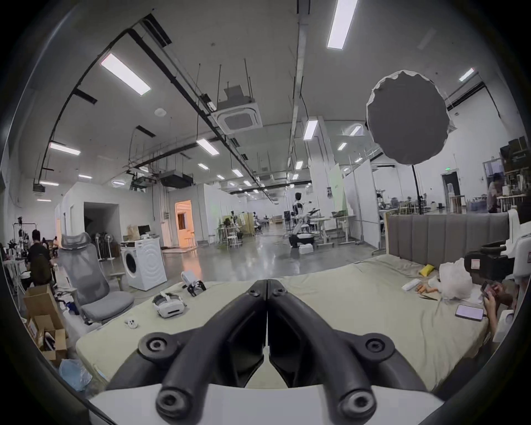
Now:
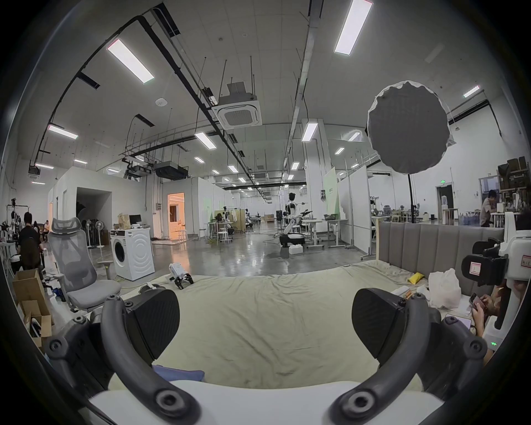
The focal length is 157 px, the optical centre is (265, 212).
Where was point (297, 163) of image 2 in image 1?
[301, 162]
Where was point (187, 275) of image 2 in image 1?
[200, 282]
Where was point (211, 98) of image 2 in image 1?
[209, 104]
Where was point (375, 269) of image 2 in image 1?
[386, 263]
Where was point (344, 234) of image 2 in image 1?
[353, 230]
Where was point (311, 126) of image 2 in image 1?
[311, 123]
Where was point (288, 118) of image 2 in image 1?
[288, 118]
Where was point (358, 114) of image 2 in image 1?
[357, 108]
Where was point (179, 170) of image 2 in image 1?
[184, 178]
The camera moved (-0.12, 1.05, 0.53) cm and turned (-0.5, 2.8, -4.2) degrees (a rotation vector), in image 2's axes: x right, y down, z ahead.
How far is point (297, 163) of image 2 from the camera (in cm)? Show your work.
Same point in image 1: (301, 162)
Lens distortion: small
Without the rotation = (301, 162) rotated by (0.5, -2.8, 4.2) degrees = (297, 163)
Disparity in x = 297 - 297 = 0 px, too small to triangulate
Estimated depth ≈ 712.2 cm
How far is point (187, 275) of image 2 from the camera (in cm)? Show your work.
Same point in image 1: (200, 282)
Lens distortion: too large to triangulate
Estimated depth ≈ 107.1 cm
